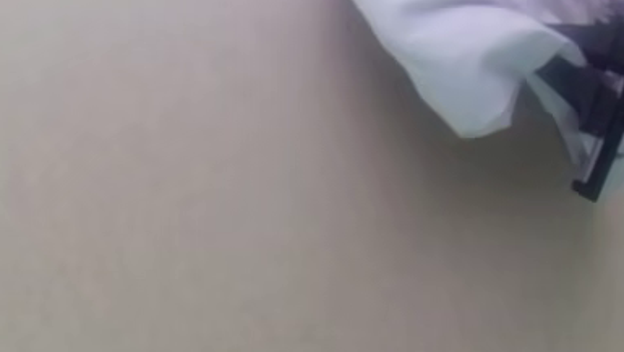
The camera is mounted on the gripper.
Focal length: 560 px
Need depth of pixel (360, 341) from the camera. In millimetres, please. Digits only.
323
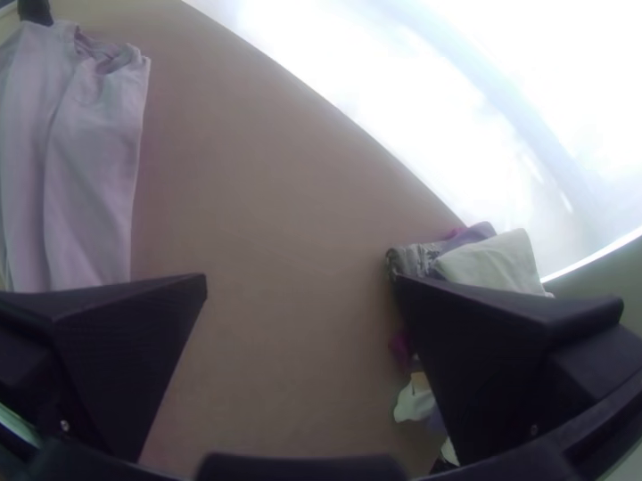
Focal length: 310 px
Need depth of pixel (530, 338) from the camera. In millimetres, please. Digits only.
48
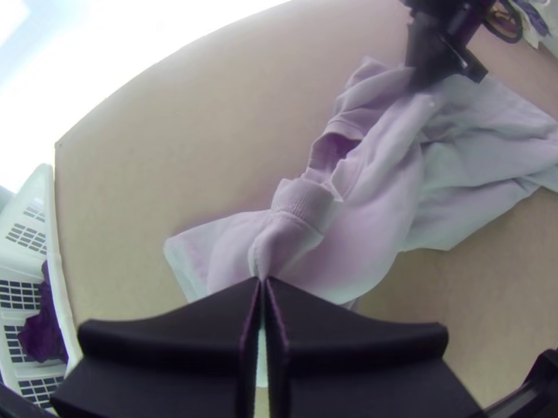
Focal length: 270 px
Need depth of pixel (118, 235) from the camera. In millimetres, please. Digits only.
302
